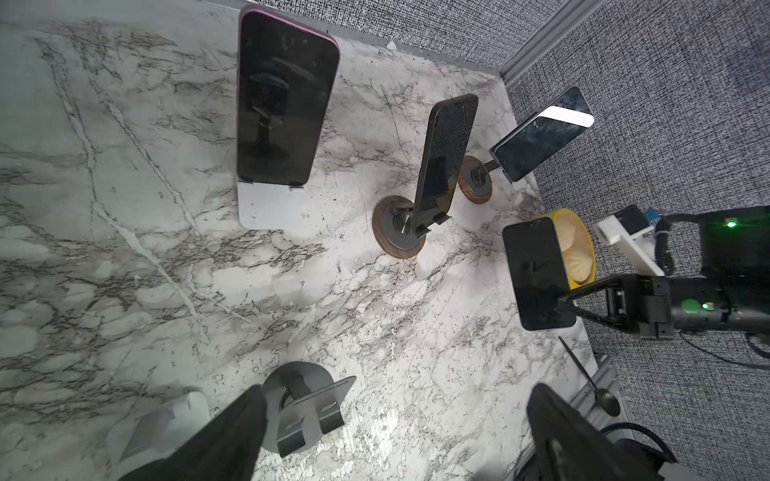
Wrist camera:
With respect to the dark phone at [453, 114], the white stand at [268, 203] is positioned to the left in the frame.
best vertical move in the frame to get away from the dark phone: down
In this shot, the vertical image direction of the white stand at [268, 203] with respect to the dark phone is down.
